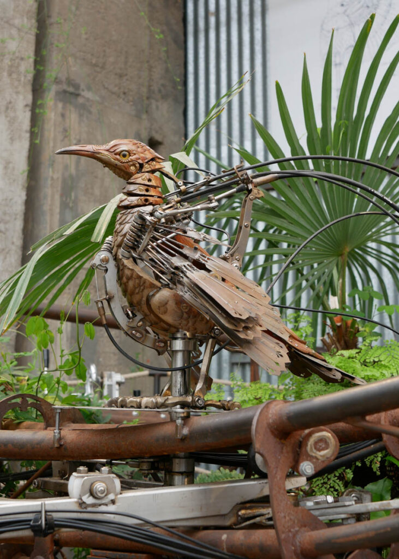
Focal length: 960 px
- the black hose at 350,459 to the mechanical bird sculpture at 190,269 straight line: 33 centimetres
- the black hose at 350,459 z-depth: 127 centimetres
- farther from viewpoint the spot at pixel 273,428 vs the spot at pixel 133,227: The spot at pixel 133,227
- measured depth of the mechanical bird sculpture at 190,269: 126 centimetres
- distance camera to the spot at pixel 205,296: 122 centimetres
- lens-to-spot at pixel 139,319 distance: 134 centimetres
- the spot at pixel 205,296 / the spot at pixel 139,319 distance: 15 centimetres
